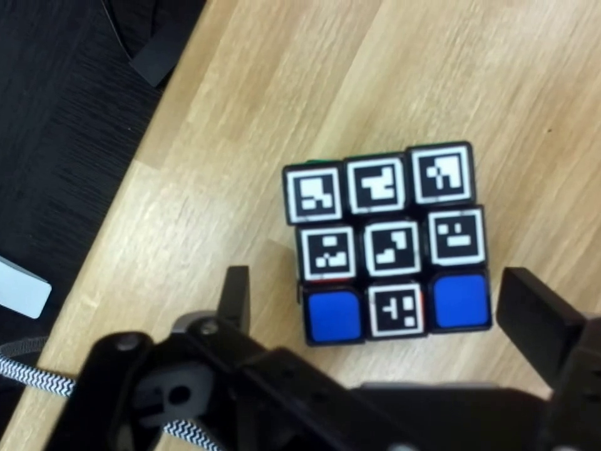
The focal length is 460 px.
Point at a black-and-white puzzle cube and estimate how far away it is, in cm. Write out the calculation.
Location: (442, 161)
Opposite edges: (439, 144), (444, 205)
Apparent span = sqrt((444 - 439)**2 + (205 - 144)**2) = 61 px
Physical span ~ 1.7 cm
Distance = focal length * physical span / apparent span = 460 * 1.7 / 61 = 12.8 cm
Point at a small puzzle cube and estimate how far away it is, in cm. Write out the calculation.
Location: (383, 213)
Opposite edges: (297, 254), (485, 233)
Apparent span = sqrt((485 - 297)**2 + (254 - 233)**2) = 189 px
Physical span ~ 5.4 cm
Distance = focal length * physical span / apparent span = 460 * 5.4 / 189 = 13.1 cm
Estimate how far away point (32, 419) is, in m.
0.20
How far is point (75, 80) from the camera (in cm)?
95.7
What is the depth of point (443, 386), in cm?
9.8
